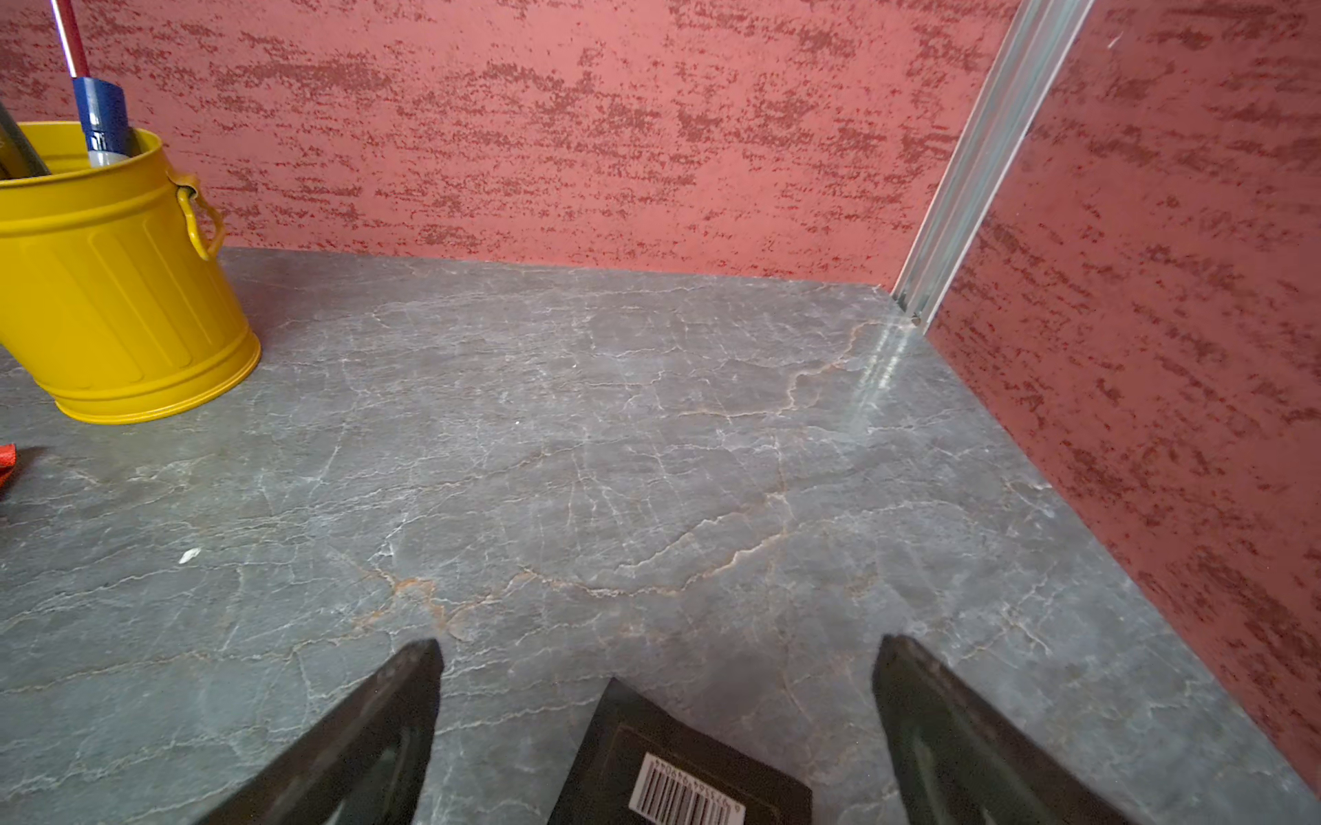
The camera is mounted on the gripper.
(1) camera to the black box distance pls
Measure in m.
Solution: 0.16 m
